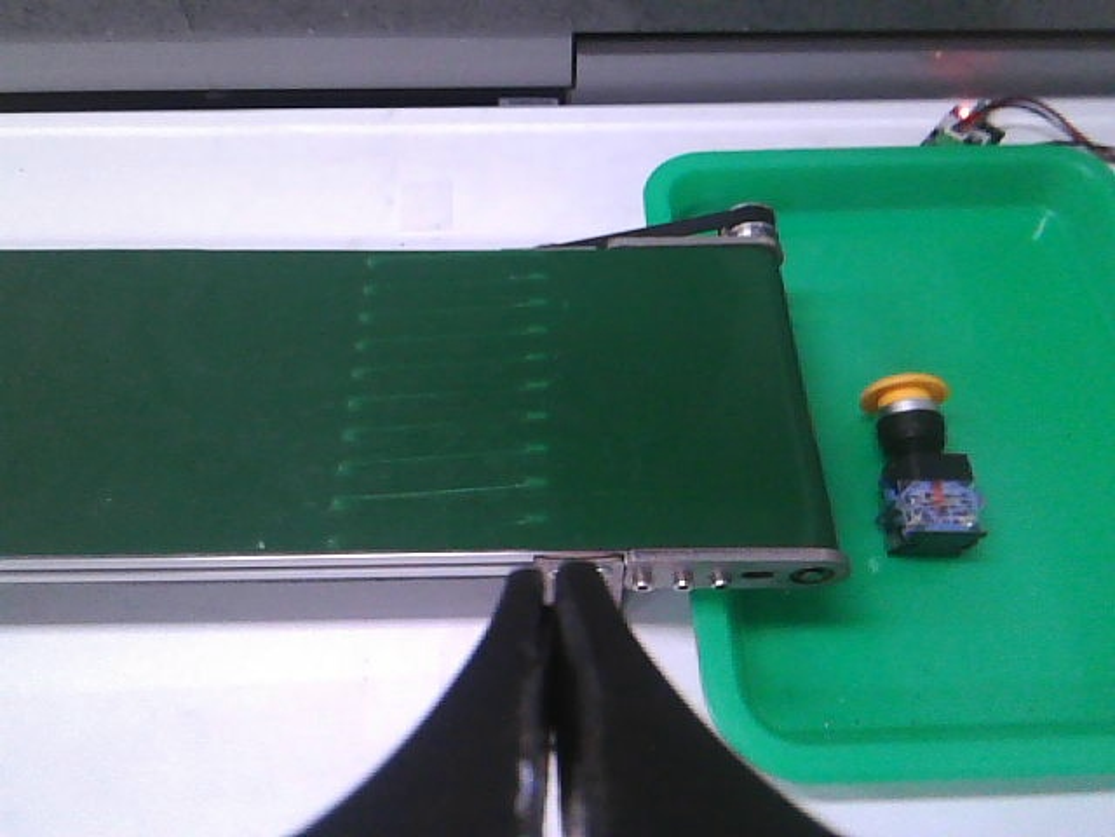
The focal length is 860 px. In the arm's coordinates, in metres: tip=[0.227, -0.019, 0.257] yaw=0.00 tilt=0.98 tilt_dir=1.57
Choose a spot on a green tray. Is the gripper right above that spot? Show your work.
Green tray: at (953, 262)
Where the gripper would land: below the image
Error right in the image ≈ 0.214 m
Error up in the image ≈ 0.292 m
Image right, in the arm's axes = (cos(yaw), sin(yaw)) = (cos(0.00), sin(0.00)) = (1.000, 0.000)
Image up, in the arm's axes = (-sin(yaw), cos(yaw)) = (0.000, 1.000)
Move = error right · image right + error up · image up = 0.214 · (1.000, 0.000) + 0.292 · (0.000, 1.000) = (0.214, 0.292) m
Goal = tip + move = (0.227, -0.019) + (0.214, 0.292) = (0.441, 0.273) m
Length of the move = √(0.214² + 0.292²) = 0.362 m
Lined up (within 0.02 m)? 0.362 ≥ 0.02, so no
